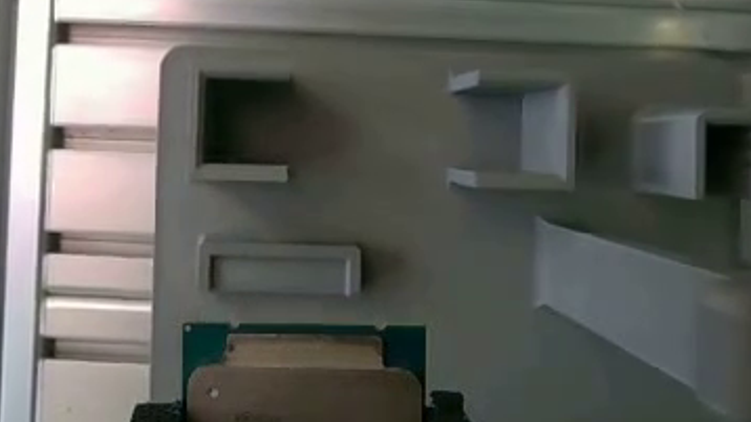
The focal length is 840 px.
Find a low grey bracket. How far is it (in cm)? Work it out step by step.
Pixel: (235, 267)
Endpoints: (201, 264), (360, 275)
Apparent size = sqrt((360 - 201)^2 + (275 - 264)^2) = 159 px
True size: about 5.7 cm
Depth = focal length * true size / apparent size = 840 * 5.7 / 159 = 30.1 cm
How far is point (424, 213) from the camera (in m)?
0.31
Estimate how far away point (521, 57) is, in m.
0.32
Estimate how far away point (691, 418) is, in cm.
30.7
